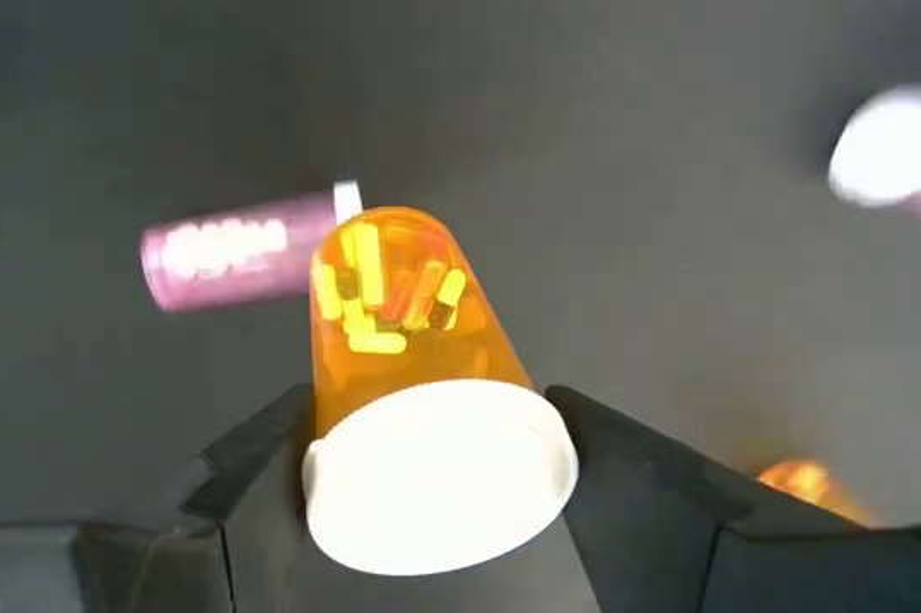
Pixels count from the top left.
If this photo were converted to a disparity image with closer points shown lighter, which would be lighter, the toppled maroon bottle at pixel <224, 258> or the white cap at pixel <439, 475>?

the white cap

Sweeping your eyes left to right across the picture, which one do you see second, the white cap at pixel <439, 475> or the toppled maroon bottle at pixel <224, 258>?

the white cap

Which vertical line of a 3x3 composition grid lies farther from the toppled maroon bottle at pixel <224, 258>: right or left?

right

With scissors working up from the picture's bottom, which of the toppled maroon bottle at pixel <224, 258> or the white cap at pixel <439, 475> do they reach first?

the white cap

